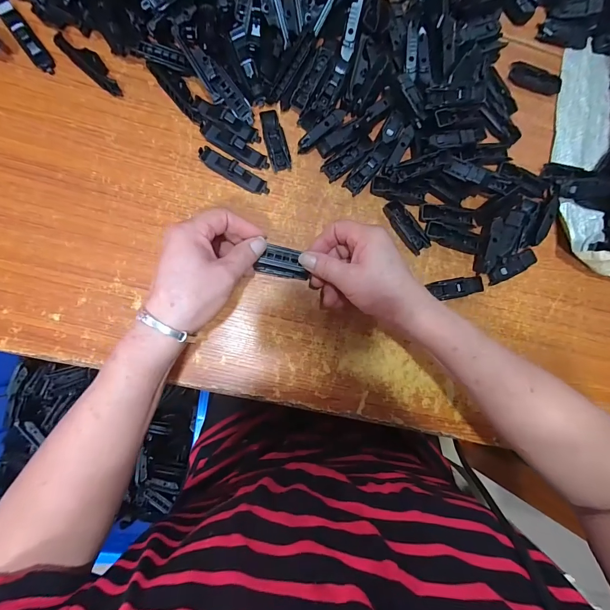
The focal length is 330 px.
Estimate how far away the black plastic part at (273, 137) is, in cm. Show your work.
Opposite edges: (266, 110), (282, 171)
Real size ≈ 7.0 cm
Size in pixels = √((282 − 266)² + (171 − 110)²) = 63 px
Distance from the camera = focal length × real size ÷ size in pixels = 330 × 7.0 ÷ 63 = 36.7 cm
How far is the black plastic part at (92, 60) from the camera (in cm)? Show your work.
Opposite edges: (55, 34), (123, 94)
Real size ≈ 9.7 cm
Size in pixels = √((123 − 55)² + (94 − 34)²) = 91 px
Distance from the camera = focal length × real size ÷ size in pixels = 330 × 9.7 ÷ 91 = 35.2 cm
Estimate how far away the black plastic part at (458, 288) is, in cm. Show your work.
Opposite edges: (429, 292), (482, 283)
Real size ≈ 6.3 cm
Size in pixels = √((482 − 429)² + (292 − 283)²) = 54 px
Distance from the camera = focal length × real size ÷ size in pixels = 330 × 6.3 ÷ 54 = 38.5 cm
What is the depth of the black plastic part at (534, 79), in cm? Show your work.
Opposite edges: (509, 69), (560, 88)
Real size ≈ 6.9 cm
Size in pixels = √((560 − 509)² + (88 − 69)²) = 54 px
Distance from the camera = focal length × real size ÷ size in pixels = 330 × 6.9 ÷ 54 = 42.2 cm
